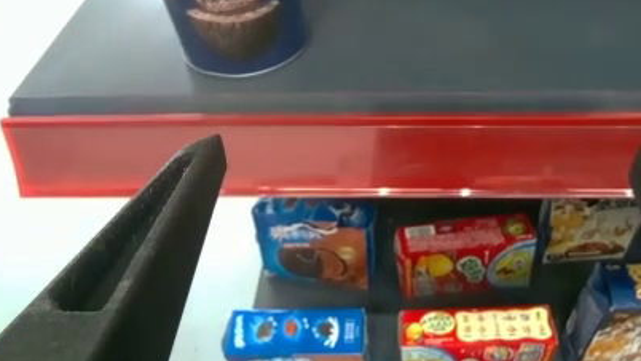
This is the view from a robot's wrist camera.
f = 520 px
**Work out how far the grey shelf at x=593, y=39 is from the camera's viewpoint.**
I'd estimate 25 cm.

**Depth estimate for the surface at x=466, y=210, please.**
About 53 cm.

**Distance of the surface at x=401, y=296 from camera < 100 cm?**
yep

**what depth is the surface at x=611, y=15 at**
Close to 26 cm.

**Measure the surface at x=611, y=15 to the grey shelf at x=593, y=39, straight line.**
Approximately 3 cm.

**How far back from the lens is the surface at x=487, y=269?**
Roughly 52 cm.

